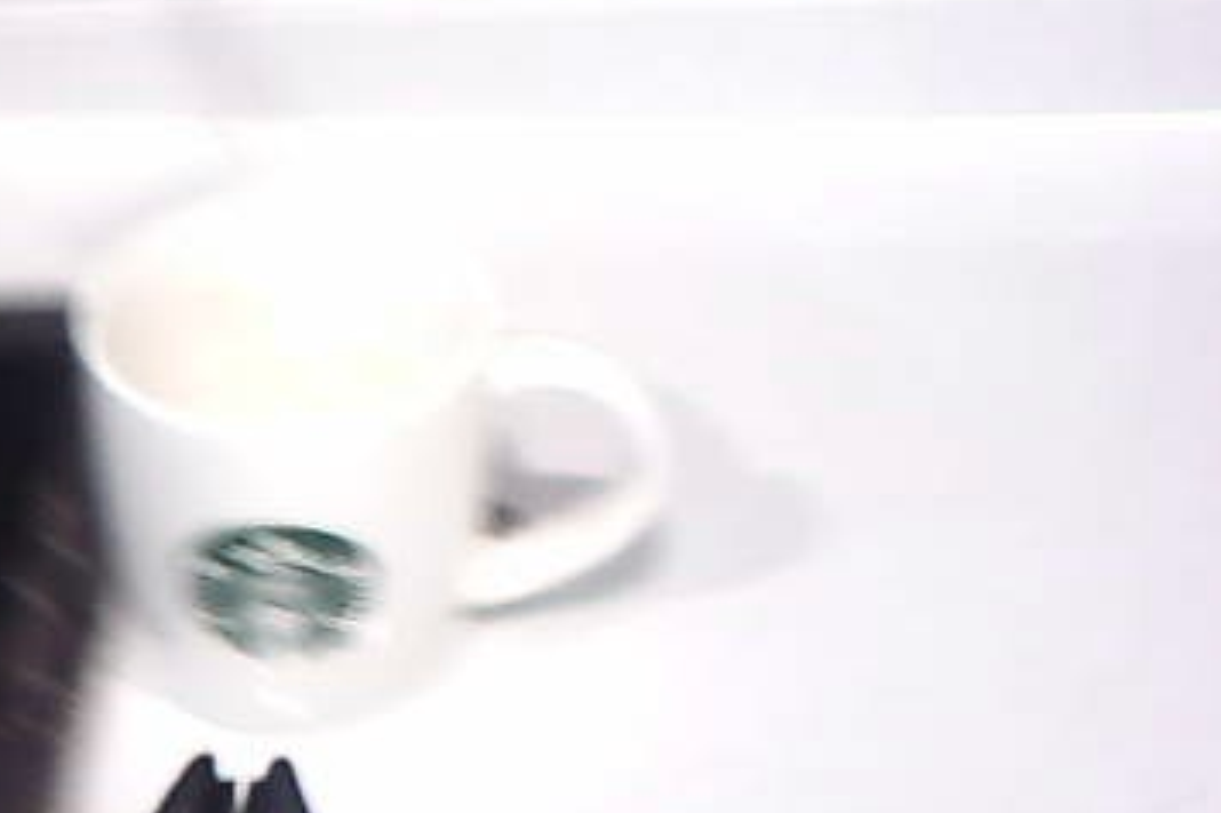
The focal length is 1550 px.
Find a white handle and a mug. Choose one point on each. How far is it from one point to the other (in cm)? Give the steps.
White handle: pixel (533, 560), depth: about 35.9 cm
Mug: pixel (303, 365), depth: about 36.3 cm
Gap in the image plane: about 6.9 cm
Depth gap = 36.3 - 35.9 = 0.4 cm
Straight-line distance = sqrt(gap in the image plane^2 + depth gap^2) = sqrt(6.9^2 + 0.4^2) = 6.9 cm
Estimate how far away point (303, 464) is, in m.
0.291
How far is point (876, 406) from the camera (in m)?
0.440
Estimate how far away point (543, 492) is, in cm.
40.9
